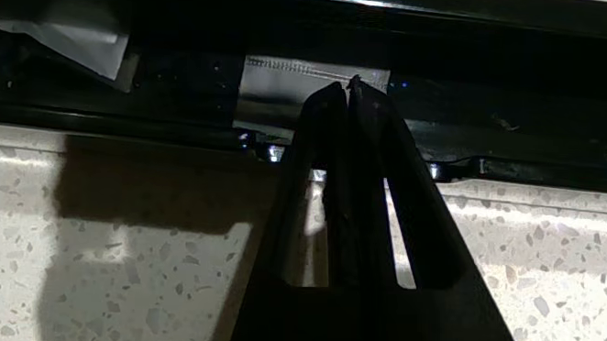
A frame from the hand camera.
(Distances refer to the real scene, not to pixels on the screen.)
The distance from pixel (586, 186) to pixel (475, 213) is 6 cm.
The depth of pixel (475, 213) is 17 cm.
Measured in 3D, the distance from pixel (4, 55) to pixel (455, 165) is 12 cm.
